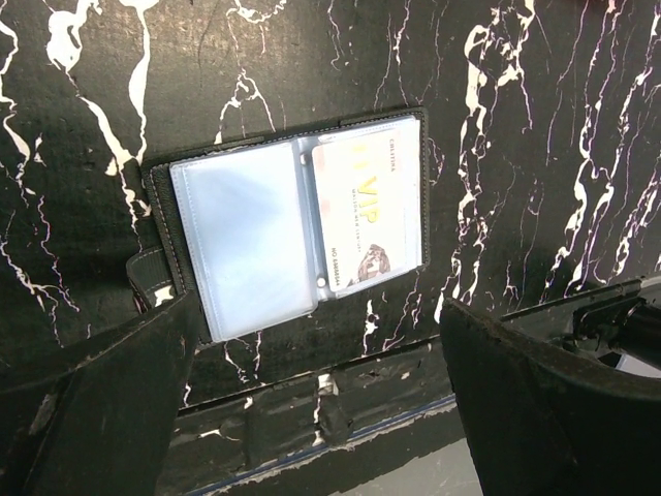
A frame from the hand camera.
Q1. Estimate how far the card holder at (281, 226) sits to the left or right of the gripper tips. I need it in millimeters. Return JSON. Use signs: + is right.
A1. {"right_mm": -20}

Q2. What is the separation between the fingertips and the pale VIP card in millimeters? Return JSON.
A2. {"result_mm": 94}

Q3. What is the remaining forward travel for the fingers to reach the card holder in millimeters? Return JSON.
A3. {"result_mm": 61}

